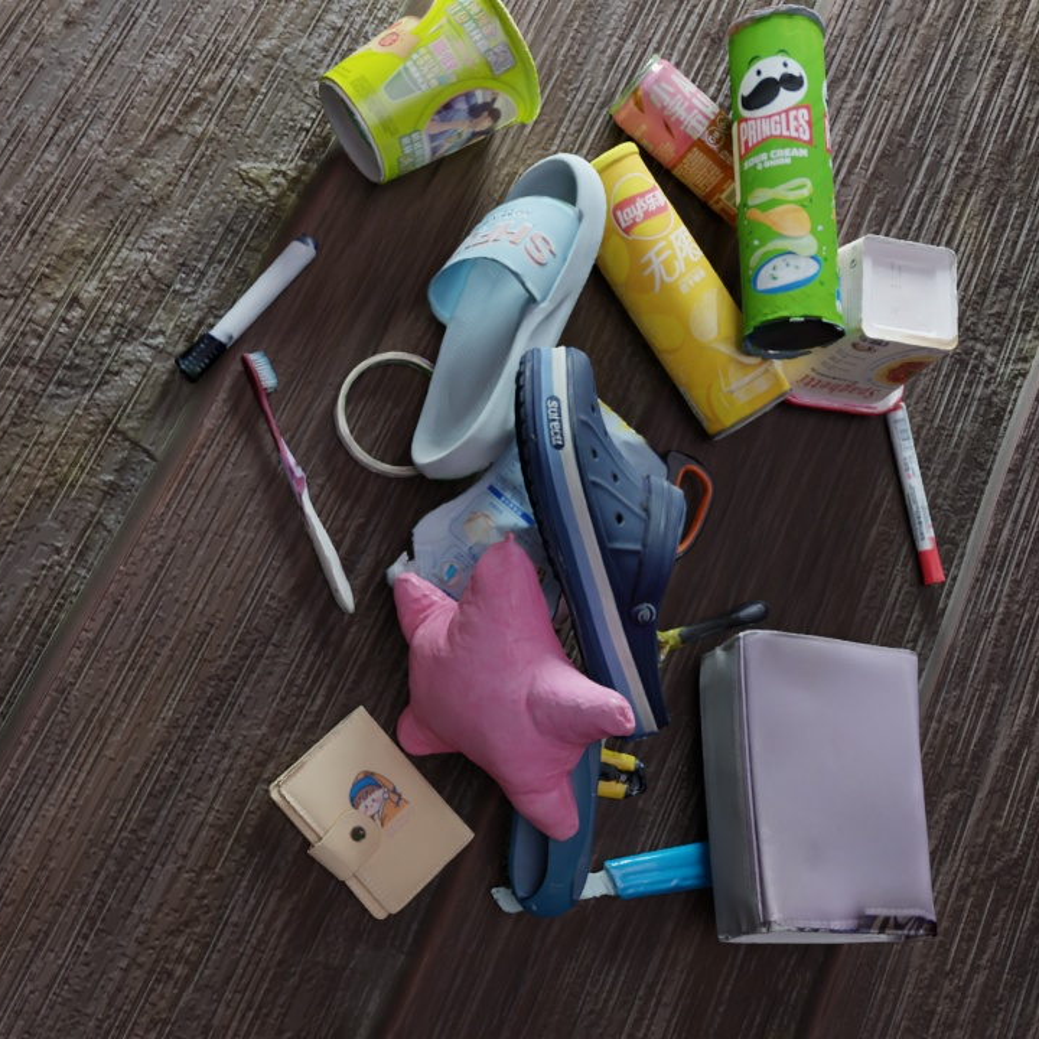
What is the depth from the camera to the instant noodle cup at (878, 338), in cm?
96.6
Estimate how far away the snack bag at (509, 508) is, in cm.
87.3
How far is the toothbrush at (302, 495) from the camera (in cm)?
88.1
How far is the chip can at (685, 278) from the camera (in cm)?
95.2
